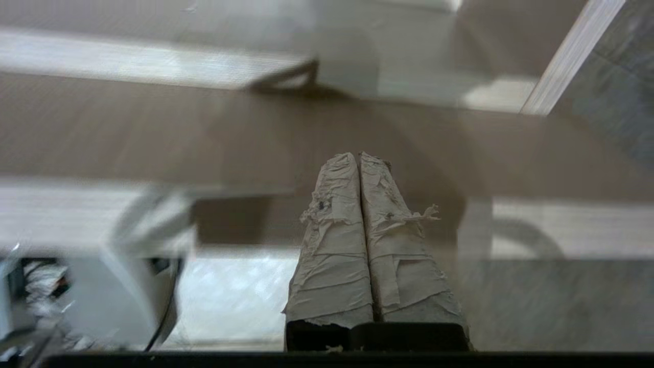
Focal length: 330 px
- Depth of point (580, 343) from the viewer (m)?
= 0.286
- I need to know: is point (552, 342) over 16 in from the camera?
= Nope.
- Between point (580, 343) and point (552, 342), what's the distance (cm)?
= 2.5
